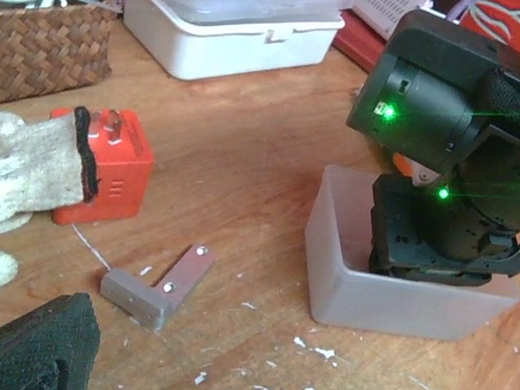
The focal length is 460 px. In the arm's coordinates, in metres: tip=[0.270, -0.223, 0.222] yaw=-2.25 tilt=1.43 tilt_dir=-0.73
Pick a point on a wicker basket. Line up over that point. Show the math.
Wicker basket: at (8, 59)
Going straight down, the gripper lands: below the image
Error right in the image ≈ -0.211 m
Error up in the image ≈ 0.281 m
Image right, in the arm's axes = (cos(yaw), sin(yaw)) = (cos(-2.25), sin(-2.25)) = (-0.628, -0.778)
Image up, in the arm's axes = (-sin(yaw), cos(yaw)) = (0.778, -0.628)
Move = error right * image right + error up * image up = -0.211 * (-0.628, -0.778) + 0.281 * (0.778, -0.628) = (0.351, -0.012) m
Goal = tip + move = (0.270, -0.223) + (0.351, -0.012) = (0.621, -0.235) m
Length of the move = sqrt(0.351^2 + (-0.012)^2) = 0.351 m
Lined up already (within 0.02 m)? 0.351 >= 0.02, so no
